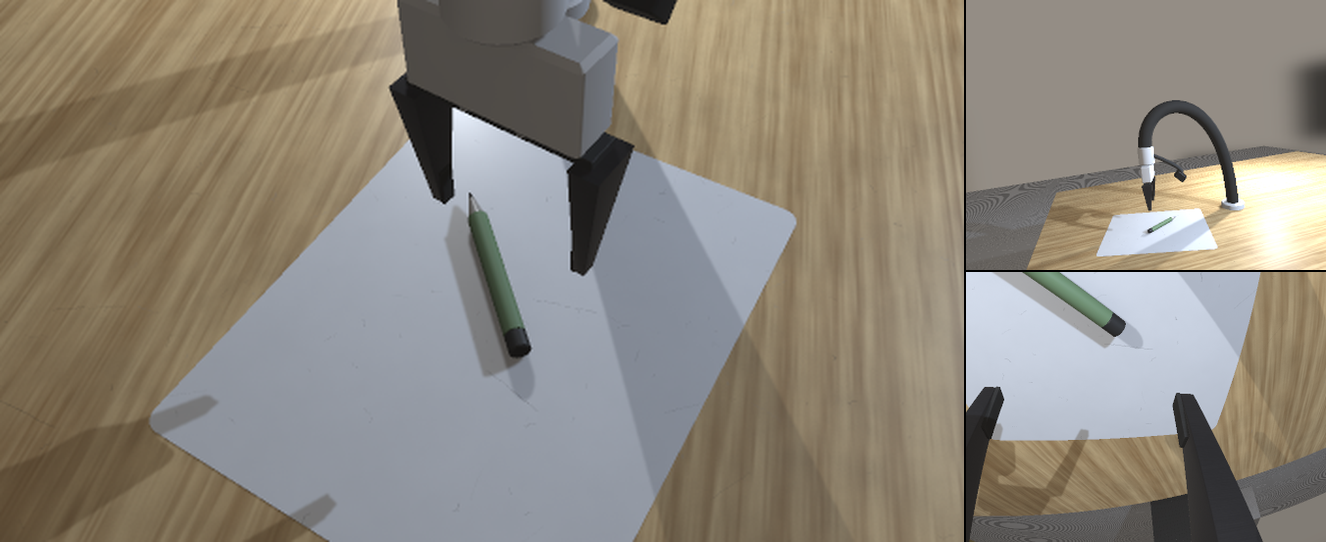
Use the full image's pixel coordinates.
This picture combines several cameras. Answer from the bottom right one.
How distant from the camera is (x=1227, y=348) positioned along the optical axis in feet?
0.785

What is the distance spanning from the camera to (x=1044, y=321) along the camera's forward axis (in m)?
0.196

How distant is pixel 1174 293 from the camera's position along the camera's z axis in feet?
0.629

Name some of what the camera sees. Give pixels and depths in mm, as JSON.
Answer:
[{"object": "marker", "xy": [1047, 277], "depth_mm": 155}]

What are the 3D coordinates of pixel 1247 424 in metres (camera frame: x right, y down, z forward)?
(0.132, 0.025, 0.341)

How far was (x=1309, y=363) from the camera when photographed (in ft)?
0.888

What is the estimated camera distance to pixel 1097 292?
0.602ft

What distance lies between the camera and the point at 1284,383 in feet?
0.949

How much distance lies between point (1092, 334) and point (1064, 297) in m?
0.047

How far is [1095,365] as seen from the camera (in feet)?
0.779

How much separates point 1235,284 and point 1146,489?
36.3 cm

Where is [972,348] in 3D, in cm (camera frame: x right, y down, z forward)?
(-15.4, -4.9, 20.4)

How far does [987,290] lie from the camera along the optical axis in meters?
0.166
